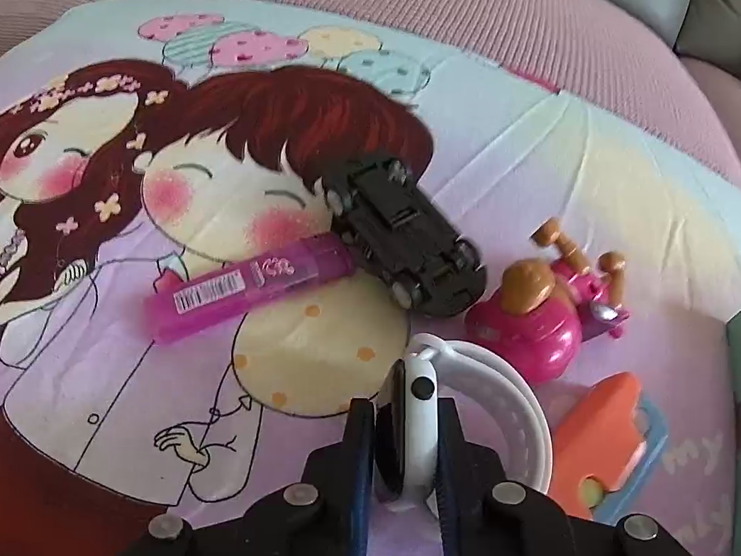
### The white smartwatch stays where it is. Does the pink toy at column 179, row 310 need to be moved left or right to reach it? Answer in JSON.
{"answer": "right"}

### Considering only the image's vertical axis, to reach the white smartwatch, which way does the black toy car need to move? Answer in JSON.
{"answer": "down"}

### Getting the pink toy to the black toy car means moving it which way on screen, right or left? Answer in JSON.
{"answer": "right"}

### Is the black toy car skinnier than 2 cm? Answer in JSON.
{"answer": false}

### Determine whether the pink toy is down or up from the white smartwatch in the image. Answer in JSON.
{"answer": "up"}

